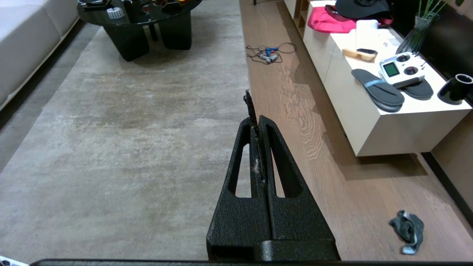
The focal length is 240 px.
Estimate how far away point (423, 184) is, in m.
1.168
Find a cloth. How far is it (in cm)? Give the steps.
Location: (408, 231)
Edges: (398, 235), (424, 225)
Apparent size = √((424 - 398)² + (235 - 225)²) = 28 px
True size ≈ 10.9 cm
Depth = focal length · true size / apparent size = 240 · 10.9 / 28 = 93.4 cm
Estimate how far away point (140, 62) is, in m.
1.924
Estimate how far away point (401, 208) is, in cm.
109.3
